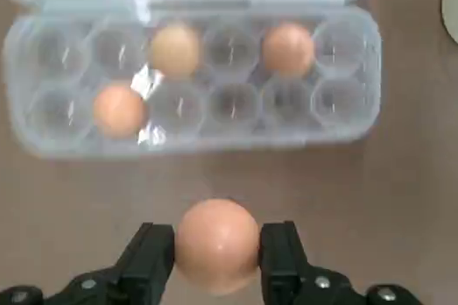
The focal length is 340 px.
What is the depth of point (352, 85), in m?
0.301
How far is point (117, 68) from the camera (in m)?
0.283
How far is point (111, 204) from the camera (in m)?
0.317
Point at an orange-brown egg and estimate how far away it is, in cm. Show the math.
Location: (119, 108)
Edges: (104, 89), (134, 134)
Span in the image = √((134 - 104)² + (134 - 89)²) = 54 px
Actual span ≈ 4.2 cm
Distance from the camera = focal length · actual span / span in the image = 340 · 4.2 / 54 = 26.4 cm
